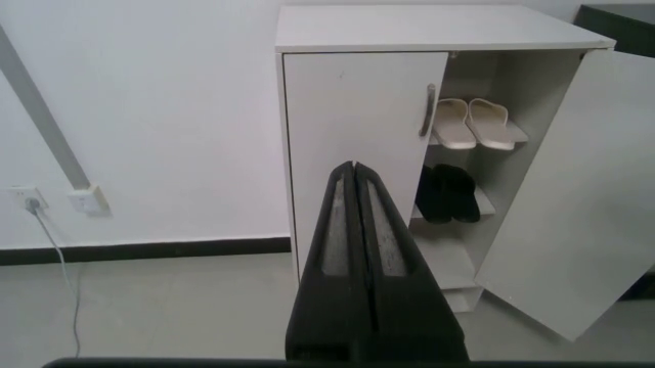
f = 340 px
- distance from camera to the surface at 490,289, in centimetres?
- Somewhere near 80.5 cm.
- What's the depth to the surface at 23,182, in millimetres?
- Estimated at 839 mm.
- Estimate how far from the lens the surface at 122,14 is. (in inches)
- The camera is 24.5 in from the surface at 122,14.
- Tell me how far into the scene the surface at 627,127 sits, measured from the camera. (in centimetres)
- Looks like 49.4 cm.
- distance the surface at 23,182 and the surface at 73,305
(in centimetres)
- It comes to 35.4 cm.
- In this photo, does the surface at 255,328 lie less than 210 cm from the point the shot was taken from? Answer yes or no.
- Yes
